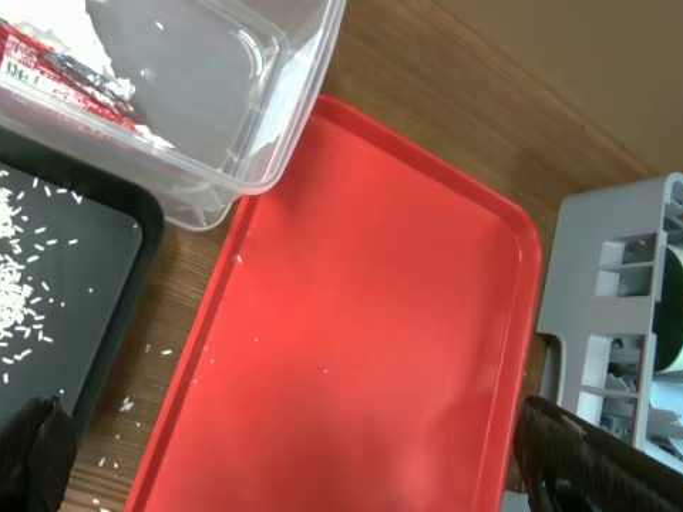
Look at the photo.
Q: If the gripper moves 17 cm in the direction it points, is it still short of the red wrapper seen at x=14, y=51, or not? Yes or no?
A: Yes.
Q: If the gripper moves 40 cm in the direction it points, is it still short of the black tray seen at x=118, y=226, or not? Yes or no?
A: No.
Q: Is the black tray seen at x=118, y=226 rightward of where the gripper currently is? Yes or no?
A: No.
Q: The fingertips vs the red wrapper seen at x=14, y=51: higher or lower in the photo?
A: Lower.
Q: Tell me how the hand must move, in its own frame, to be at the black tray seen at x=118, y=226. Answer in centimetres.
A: 12.1 cm to the left; 4.8 cm down; 22.2 cm forward.
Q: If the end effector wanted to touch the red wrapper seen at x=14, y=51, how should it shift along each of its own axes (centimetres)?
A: 16.6 cm to the left; 6.3 cm up; 22.5 cm forward.
